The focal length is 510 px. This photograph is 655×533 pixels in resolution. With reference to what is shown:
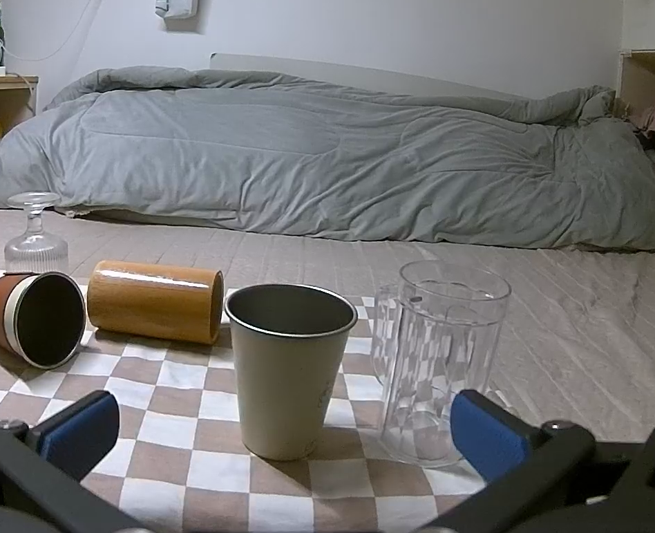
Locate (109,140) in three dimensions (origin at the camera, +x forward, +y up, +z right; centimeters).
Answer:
(109.8, 29.5, -50.4)

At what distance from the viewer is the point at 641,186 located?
49.75 inches

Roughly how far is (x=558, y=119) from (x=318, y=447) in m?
1.504

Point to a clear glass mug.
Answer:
(437, 361)

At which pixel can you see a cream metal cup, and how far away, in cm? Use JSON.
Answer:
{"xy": [289, 368], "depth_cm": 29.8}

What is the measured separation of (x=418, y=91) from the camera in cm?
147.2

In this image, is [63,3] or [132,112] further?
[63,3]

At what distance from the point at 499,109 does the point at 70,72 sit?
1.325 metres

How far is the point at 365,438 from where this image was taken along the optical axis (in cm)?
36.3

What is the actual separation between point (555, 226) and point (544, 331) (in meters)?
0.547

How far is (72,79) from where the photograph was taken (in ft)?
4.493

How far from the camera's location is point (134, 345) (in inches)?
17.70

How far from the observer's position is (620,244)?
121.1 centimetres

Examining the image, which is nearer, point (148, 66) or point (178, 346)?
point (178, 346)

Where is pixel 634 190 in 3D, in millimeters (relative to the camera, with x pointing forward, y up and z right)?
(1252, 212, 867)

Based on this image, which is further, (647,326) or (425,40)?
(425,40)

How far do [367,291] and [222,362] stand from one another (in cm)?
45.4

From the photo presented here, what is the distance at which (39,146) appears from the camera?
41.40 inches

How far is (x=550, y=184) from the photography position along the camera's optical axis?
127.2cm
